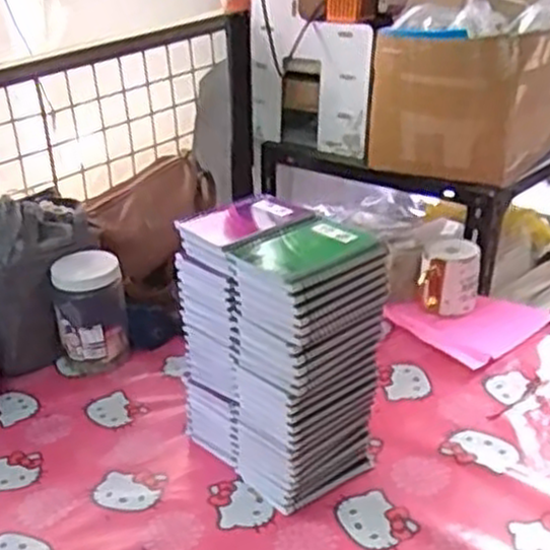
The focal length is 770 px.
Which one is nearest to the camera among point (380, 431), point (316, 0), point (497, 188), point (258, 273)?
point (258, 273)

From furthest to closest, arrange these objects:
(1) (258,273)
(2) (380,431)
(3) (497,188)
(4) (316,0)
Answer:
(4) (316,0), (3) (497,188), (2) (380,431), (1) (258,273)

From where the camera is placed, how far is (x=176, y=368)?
1093mm

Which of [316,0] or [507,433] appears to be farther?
[316,0]

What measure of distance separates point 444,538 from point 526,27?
0.712 meters

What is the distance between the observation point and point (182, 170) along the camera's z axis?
125.9 cm

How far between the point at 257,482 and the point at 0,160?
2.110 ft

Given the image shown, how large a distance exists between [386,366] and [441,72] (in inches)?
16.60

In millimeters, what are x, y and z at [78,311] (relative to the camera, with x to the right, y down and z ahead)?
(-273, 50, 1052)

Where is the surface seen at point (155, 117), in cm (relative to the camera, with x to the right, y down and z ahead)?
(-21.2, -27.6, 137.0)

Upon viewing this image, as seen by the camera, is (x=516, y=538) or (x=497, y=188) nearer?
(x=516, y=538)

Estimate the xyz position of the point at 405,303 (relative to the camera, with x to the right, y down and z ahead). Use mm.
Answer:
(192, 46, 1220)

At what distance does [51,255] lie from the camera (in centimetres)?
107.0

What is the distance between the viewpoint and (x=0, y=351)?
41.37 inches

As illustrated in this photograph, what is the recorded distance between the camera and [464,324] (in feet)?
3.869

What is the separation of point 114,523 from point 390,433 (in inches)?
13.72

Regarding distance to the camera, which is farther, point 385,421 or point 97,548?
point 385,421

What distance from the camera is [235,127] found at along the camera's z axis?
1391 mm

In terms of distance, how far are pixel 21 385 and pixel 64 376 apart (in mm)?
62

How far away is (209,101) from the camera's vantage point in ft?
4.489

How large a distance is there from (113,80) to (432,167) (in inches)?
21.03

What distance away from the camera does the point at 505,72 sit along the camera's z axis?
1.134 metres

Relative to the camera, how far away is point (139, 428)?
97.6cm
